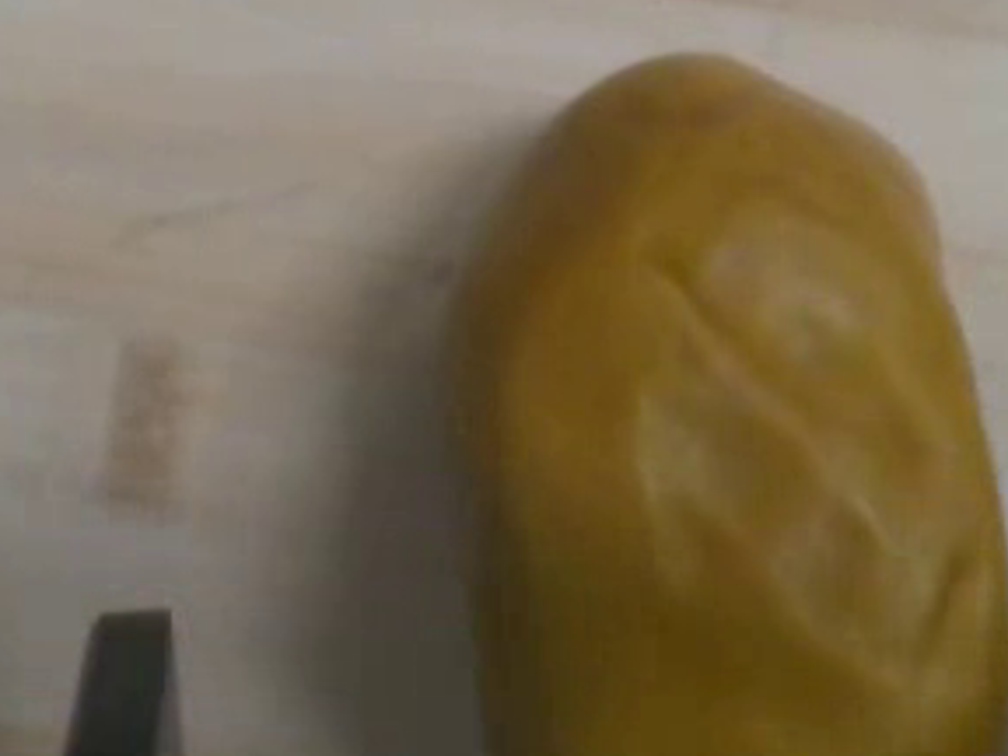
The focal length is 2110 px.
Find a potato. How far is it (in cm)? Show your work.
Location: (743, 593)
Endpoints: (484, 535), (997, 488)
Apparent size = √((997 - 484)² + (535 - 488)²) = 515 px
True size ≈ 4.5 cm
Depth = focal length · true size / apparent size = 2110 · 4.5 / 515 = 18.4 cm
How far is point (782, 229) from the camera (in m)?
0.19
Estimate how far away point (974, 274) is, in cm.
23.7
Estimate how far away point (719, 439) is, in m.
0.18
